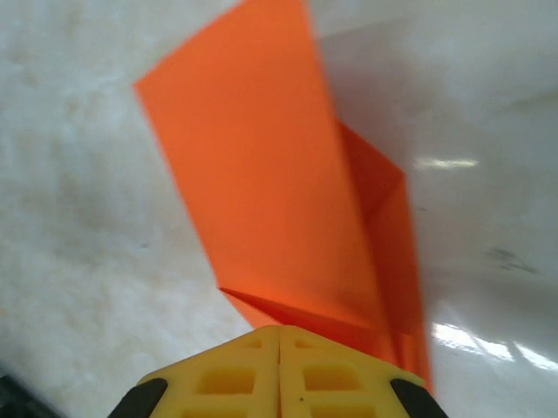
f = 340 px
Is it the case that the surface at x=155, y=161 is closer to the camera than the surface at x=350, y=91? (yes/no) no
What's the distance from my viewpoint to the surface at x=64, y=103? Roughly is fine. About 0.23 meters from the camera.
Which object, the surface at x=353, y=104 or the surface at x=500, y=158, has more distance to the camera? The farther one is the surface at x=353, y=104.
